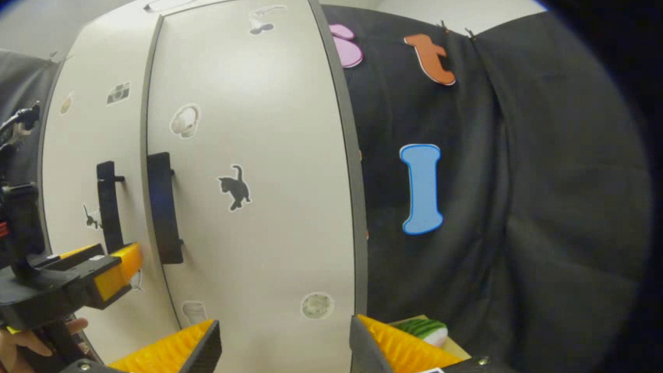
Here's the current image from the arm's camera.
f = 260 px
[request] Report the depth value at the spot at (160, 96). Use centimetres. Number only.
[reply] 26.6
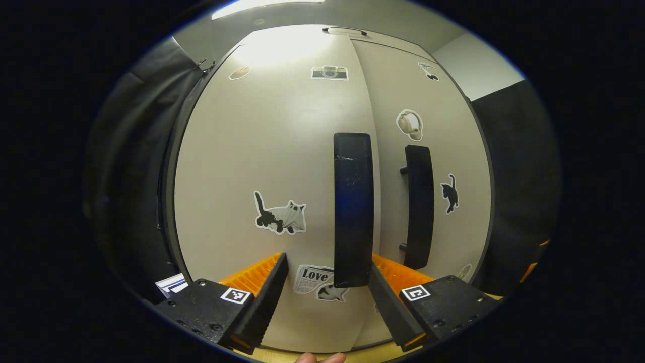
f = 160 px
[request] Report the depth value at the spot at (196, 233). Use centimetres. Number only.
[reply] 14.9
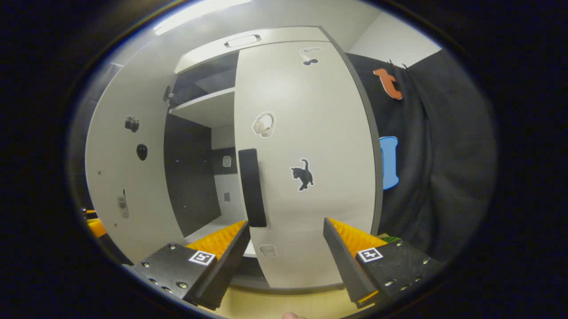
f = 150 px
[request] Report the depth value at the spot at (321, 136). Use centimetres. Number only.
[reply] 23.3
